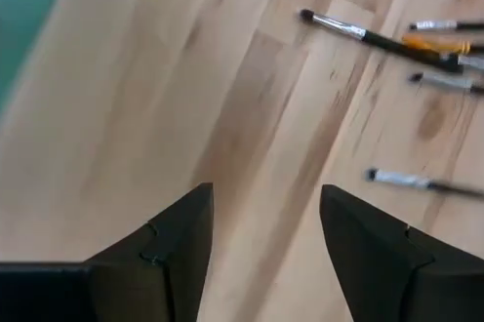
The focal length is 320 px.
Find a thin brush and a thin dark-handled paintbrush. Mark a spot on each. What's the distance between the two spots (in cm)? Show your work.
Thin brush: at (425, 57), depth ~ 24.6 cm
Thin dark-handled paintbrush: at (456, 83), depth ~ 24.9 cm
Gap across the image ~ 3.3 cm
Depth gap = 24.9 - 24.6 = 0.3 cm
Distance = sqrt(gap across the image**2 + depth gap**2) = sqrt(3.3**2 + 0.3**2) = 3.3 cm
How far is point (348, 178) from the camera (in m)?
0.243
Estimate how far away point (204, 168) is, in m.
0.237
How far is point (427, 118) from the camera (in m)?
0.247
